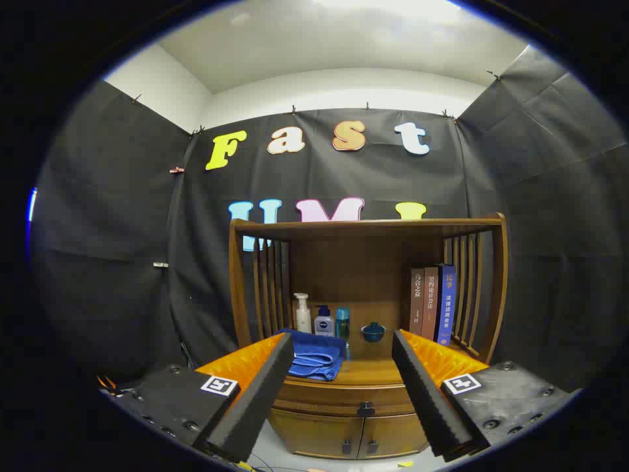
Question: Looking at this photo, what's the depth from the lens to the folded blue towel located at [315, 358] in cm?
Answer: 40.8 centimeters

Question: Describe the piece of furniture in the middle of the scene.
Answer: a wooden cabinet with an open shelf

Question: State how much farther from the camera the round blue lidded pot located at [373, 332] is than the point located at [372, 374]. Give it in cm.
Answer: 18.1 centimeters

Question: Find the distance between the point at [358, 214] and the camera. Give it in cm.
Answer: 110.2 centimeters

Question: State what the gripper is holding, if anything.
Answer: nothing

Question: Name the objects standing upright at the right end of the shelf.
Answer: three books

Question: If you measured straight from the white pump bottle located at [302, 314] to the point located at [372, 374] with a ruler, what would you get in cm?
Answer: 28.9 centimeters

